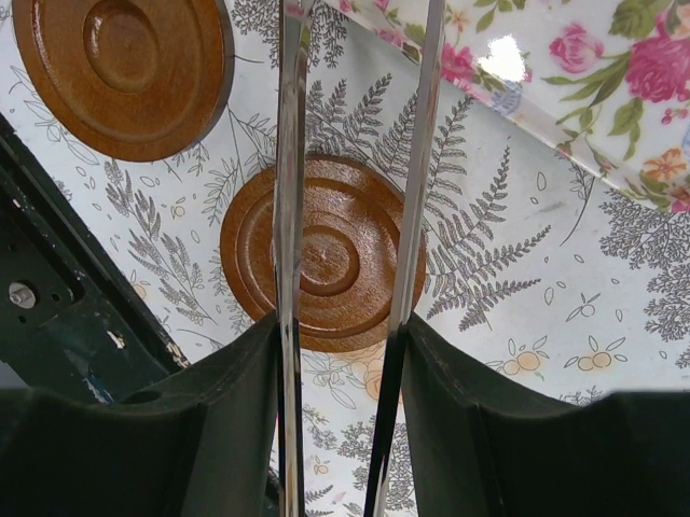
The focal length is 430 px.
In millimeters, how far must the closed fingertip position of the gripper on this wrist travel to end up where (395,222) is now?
73

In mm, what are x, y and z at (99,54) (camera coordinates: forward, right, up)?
(204, -120, 102)

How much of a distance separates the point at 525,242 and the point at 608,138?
5.7 cm

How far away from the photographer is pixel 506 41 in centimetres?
17.3

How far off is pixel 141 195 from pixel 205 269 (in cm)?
5.5

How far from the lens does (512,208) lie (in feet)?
0.662

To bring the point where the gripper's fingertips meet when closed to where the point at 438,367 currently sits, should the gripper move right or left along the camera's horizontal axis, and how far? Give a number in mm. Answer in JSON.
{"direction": "right", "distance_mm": 21}

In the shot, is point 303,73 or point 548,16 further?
point 303,73

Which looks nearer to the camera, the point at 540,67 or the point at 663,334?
the point at 540,67

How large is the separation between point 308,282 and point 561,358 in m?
0.142

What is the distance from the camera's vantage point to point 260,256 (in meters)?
0.226

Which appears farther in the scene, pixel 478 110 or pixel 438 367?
pixel 478 110

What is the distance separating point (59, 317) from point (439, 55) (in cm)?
29.4

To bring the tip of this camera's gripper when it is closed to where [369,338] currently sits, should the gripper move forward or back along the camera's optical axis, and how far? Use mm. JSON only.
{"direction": "forward", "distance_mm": 85}

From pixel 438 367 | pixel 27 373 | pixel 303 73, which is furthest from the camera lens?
pixel 27 373

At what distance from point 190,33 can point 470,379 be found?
0.630ft

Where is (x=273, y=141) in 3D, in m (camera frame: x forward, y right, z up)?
(0.212, -0.036, 0.061)

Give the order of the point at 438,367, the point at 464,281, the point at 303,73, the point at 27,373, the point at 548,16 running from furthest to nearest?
the point at 27,373, the point at 464,281, the point at 303,73, the point at 548,16, the point at 438,367

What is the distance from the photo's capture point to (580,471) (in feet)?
0.130

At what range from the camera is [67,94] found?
0.697 feet

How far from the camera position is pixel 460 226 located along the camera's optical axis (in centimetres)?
21.0

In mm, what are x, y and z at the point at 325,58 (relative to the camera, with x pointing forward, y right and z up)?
(192, -9, 93)

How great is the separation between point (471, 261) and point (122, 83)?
0.196m

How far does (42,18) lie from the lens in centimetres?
20.0

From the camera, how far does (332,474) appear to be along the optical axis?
0.978ft

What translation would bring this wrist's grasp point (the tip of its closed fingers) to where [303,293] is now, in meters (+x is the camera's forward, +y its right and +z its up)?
(0.084, -0.022, 0.003)

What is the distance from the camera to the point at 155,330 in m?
0.287
